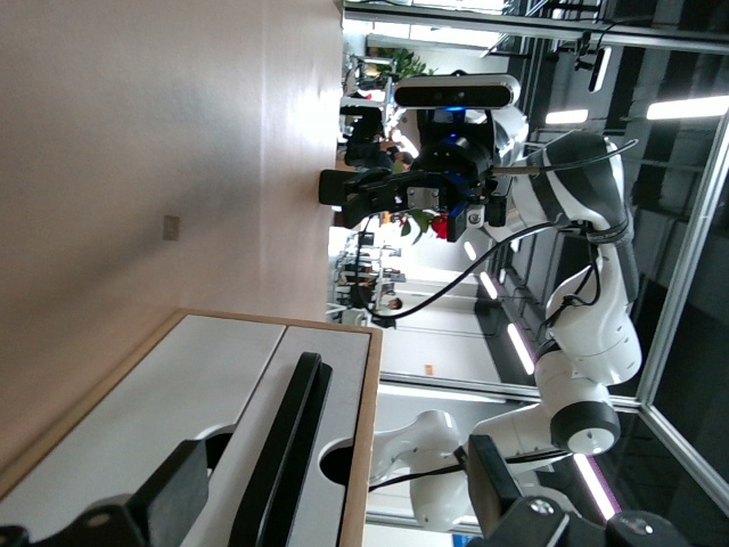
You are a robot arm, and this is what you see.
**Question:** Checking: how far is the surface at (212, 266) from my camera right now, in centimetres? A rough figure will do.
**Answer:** 53cm.

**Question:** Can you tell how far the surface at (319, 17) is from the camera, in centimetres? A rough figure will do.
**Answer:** 98cm.

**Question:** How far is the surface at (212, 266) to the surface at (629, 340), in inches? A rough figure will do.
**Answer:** 23in.

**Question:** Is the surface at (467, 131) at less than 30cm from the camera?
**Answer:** No.

